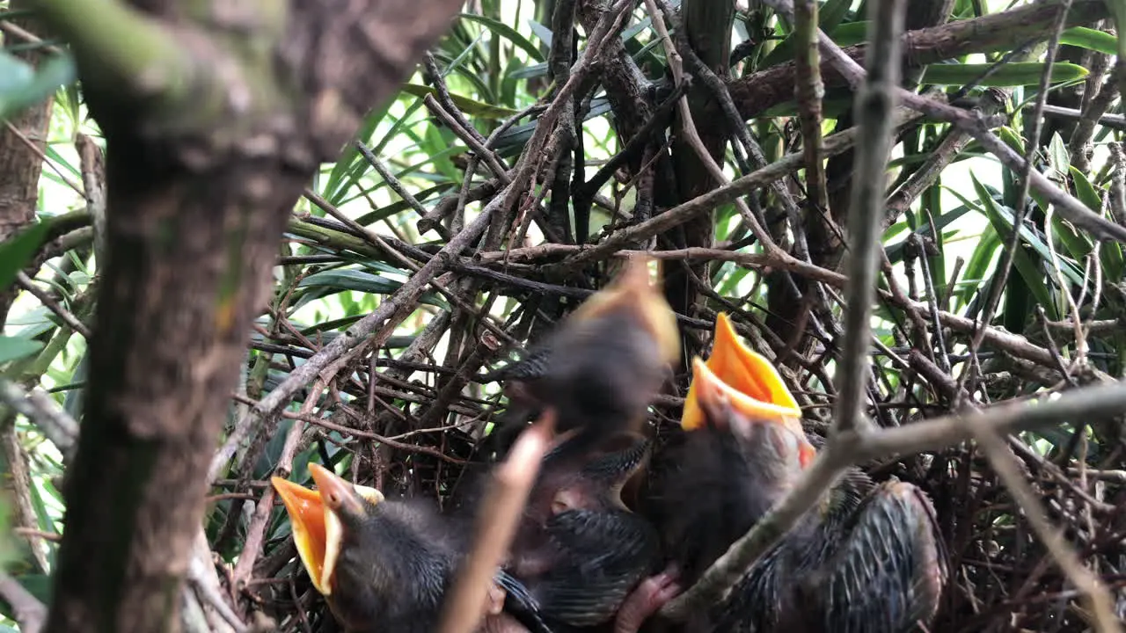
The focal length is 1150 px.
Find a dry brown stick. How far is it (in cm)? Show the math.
Position in the image: (718, 196)
Opposite edges: (562, 267), (913, 112)
Size in the image = √((913 - 562)² + (267 - 112)²) = 384 px
Physical size ≈ 15.5 cm
Distance = focal length · physical size / size in the image = 1150 · 15.5 / 384 = 46.4 cm
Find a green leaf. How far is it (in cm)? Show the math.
Position in the image: (1000, 75)
Opposite edges: (922, 76), (1088, 72)
Size in the image = √((1088 - 922)² + (76 - 72)²) = 166 px
Physical size ≈ 7.2 cm
Distance = focal length · physical size / size in the image = 1150 · 7.2 / 166 = 49.9 cm
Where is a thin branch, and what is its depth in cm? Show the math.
Position in the image: (52, 304)
Opposite edges: (16, 272), (89, 337)
Size in the image = √((89 - 16)² + (337 - 272)²) = 98 px
Physical size ≈ 3.3 cm
Distance = focal length · physical size / size in the image = 1150 · 3.3 / 98 = 38.7 cm
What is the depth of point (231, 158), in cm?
23.4
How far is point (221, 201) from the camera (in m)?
0.236
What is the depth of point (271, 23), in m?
0.233
